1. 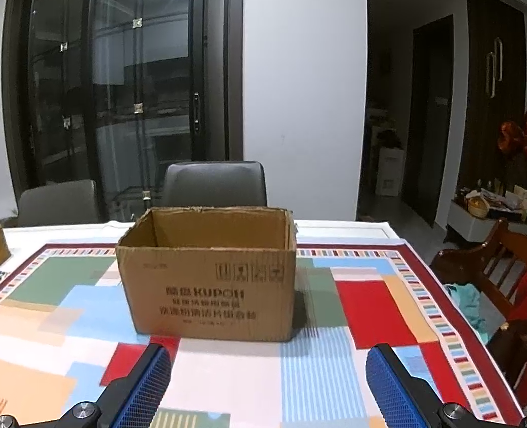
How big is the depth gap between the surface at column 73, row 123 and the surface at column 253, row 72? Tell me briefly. Something like 22 centimeters.
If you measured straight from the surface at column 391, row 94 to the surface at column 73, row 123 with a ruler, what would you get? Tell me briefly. Straight line: 349 centimeters.
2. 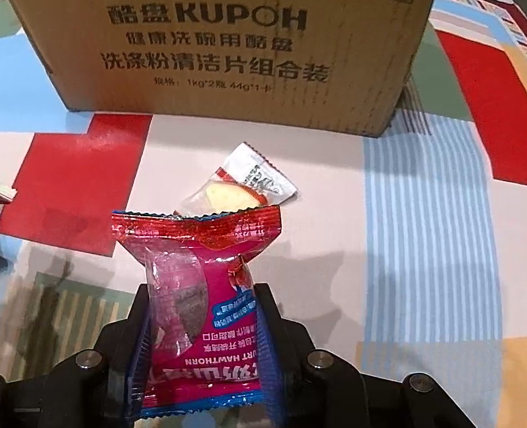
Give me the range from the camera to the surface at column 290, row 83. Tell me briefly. Looks like 19 centimeters.
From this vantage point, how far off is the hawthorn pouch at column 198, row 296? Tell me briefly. 11 centimeters.
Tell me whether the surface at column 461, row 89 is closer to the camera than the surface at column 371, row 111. No
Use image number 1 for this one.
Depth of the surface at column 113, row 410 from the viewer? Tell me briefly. That's 7 centimeters.
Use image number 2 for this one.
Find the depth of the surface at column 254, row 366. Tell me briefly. Looks like 11 centimeters.
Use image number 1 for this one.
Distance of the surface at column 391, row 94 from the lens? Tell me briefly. I'd estimate 355 centimeters.
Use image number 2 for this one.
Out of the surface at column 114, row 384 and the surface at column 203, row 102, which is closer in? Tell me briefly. The surface at column 114, row 384 is nearer.
